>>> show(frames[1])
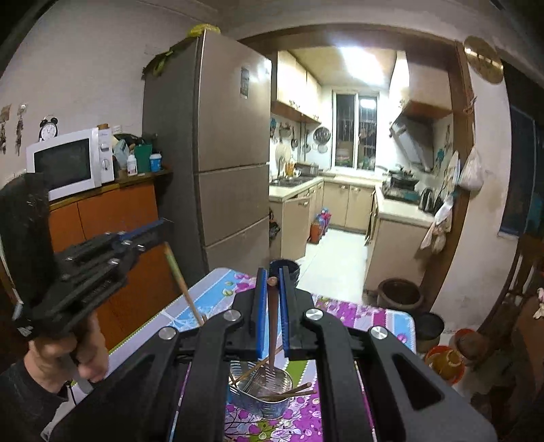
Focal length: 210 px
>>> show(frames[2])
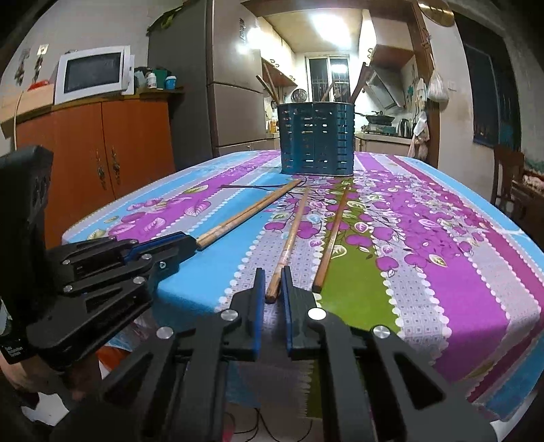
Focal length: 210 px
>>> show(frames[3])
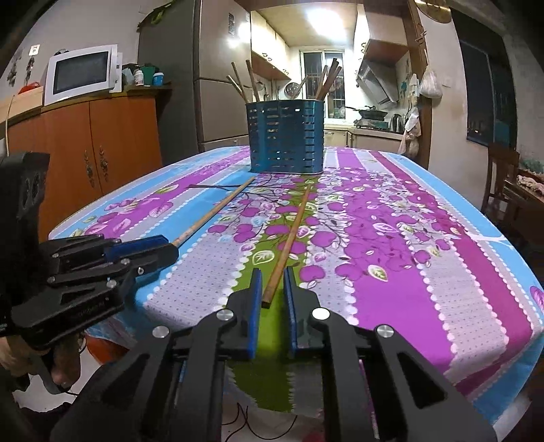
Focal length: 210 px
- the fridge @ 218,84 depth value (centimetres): 93
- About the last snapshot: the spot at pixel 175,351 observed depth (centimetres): 7
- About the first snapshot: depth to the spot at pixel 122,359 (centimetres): 37
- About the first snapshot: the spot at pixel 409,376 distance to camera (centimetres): 4
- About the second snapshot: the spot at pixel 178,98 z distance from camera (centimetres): 94
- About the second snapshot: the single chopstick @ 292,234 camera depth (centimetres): 18
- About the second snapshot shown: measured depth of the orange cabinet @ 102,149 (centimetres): 60
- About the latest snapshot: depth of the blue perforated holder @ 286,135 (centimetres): 35
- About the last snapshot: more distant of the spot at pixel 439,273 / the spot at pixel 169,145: spot at pixel 169,145
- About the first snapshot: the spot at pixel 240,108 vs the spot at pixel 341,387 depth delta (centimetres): 89
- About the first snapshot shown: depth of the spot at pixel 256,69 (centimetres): 93
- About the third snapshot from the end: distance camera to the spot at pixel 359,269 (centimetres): 212
